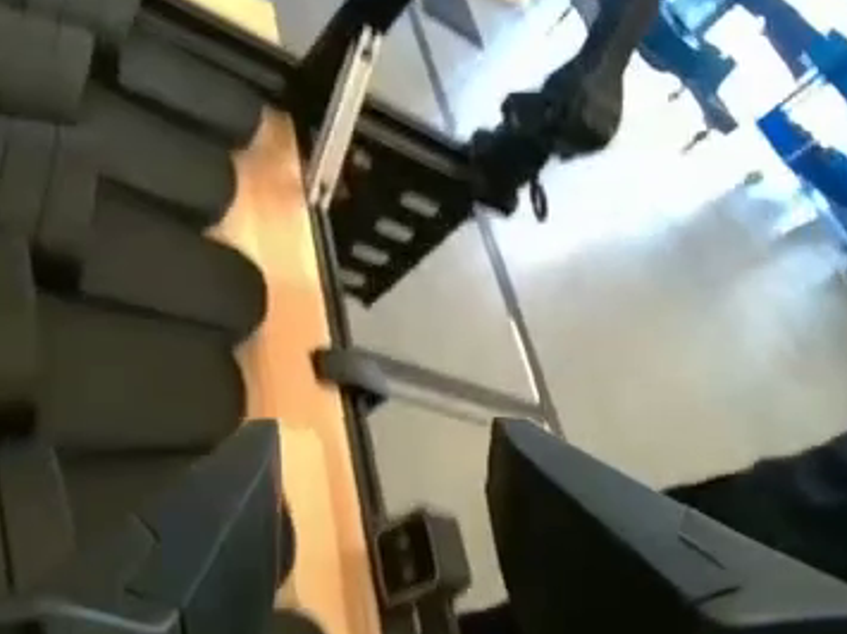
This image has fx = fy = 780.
> I want to point straight at the wide strap at (25, 63). In my camera view, up or down?
[A] down [B] up
B
> if the hand moves 540 mm straight ahead, does it still fall short of the wide strap at (25, 63)
[A] No [B] Yes
A
> Which way to the wide strap at (25, 63) from the tool tip, left or right?
[A] right [B] left
B
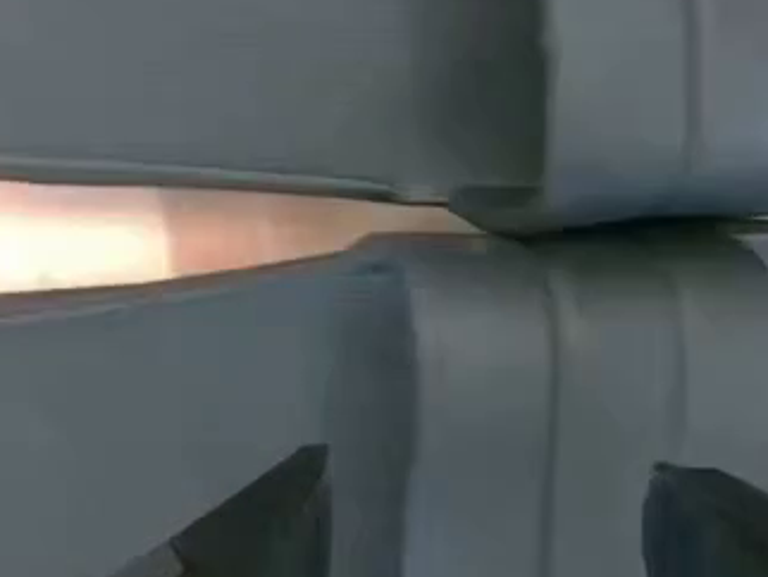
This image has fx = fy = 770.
> I want to point straight at the black slide at (688, 60). In my camera view, up or down?
[A] up [B] down
A
> if the hand moves 9 mm straight ahead, does it still fall short of the black slide at (688, 60)
[A] Yes [B] No
A
> Which way to the black slide at (688, 60) from the tool tip, left or right?
[A] right [B] left
A
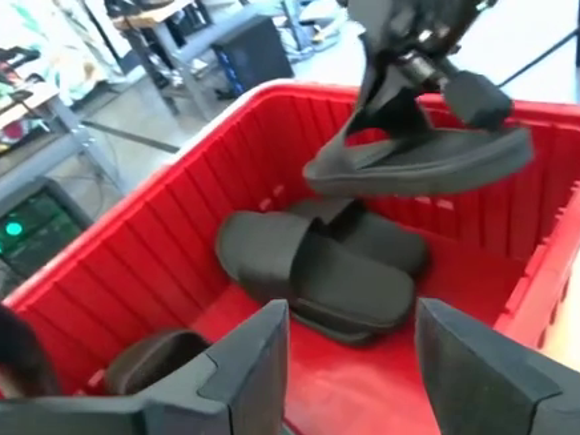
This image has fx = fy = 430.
> if the hand moves 800 mm straight ahead, does it still fall short of the black slide at (288, 264)
[A] Yes [B] No
B
> Which way to the black slide at (288, 264) from the tool tip, left or right?
[A] left [B] right
A
